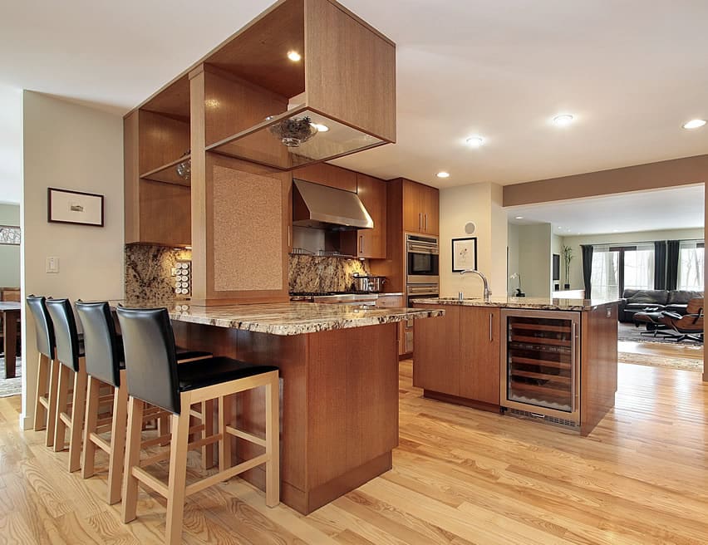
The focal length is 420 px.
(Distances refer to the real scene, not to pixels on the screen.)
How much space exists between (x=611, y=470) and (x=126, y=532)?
2.39m

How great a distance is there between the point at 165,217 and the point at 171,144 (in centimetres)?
60

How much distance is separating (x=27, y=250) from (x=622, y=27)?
3947 millimetres

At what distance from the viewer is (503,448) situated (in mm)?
2609

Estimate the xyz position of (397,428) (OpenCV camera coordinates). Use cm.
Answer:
(24, 84, 229)

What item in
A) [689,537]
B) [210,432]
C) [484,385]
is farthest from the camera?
[484,385]

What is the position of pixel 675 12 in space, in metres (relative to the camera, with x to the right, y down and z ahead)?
(1.58, -1.28, 2.09)

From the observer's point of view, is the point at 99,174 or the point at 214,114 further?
the point at 99,174

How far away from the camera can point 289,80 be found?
8.78 ft

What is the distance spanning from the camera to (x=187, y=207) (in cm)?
367

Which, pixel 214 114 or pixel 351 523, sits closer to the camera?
pixel 351 523

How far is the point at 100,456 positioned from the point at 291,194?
296cm

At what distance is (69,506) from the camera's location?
75.4 inches

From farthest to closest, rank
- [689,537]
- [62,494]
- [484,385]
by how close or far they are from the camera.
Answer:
1. [484,385]
2. [62,494]
3. [689,537]

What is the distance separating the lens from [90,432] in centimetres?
217

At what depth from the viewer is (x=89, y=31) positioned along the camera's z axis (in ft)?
7.37

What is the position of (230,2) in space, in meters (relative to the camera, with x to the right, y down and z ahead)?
(-0.58, -1.26, 1.98)

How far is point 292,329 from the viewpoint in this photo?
1390mm

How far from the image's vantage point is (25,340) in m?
3.00

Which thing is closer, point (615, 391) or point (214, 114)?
point (214, 114)

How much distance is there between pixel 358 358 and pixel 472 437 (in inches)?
48.9

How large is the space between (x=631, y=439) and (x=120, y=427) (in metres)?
3.01

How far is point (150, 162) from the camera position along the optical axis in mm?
3420
